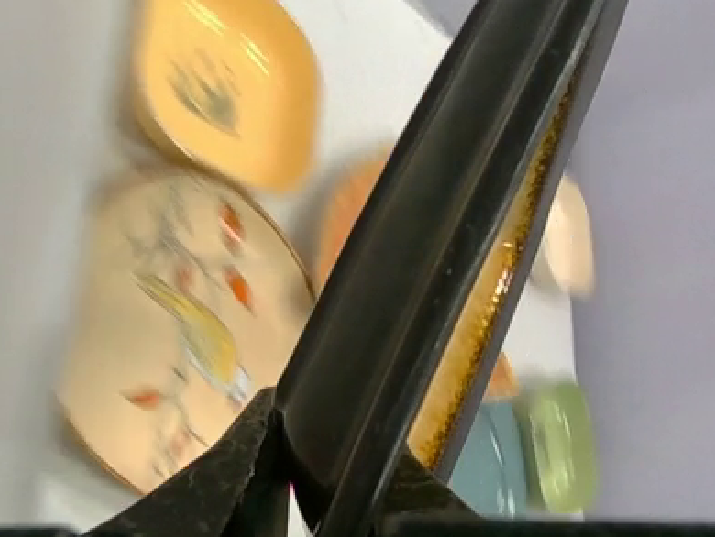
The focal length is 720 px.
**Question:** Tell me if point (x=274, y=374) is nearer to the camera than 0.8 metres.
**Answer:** yes

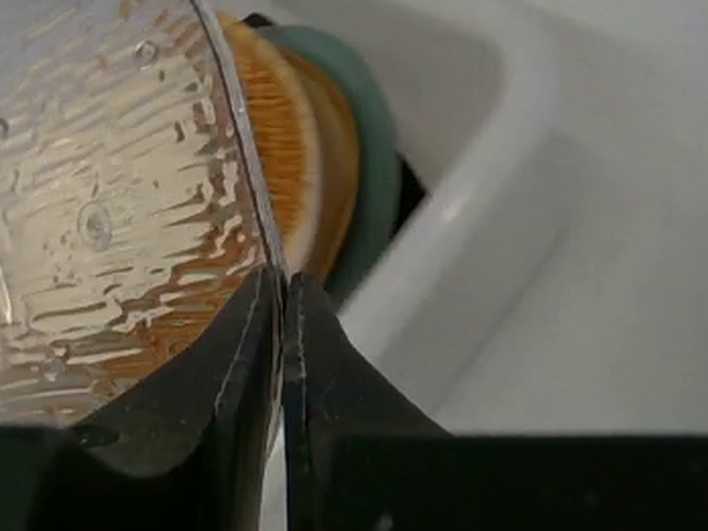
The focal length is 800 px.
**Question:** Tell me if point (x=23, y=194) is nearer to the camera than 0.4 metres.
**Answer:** yes

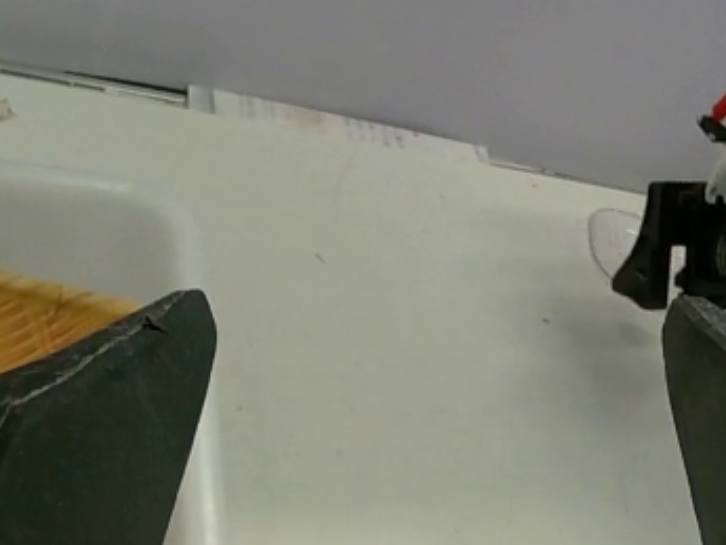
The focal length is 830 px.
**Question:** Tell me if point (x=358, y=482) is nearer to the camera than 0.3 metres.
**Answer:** no

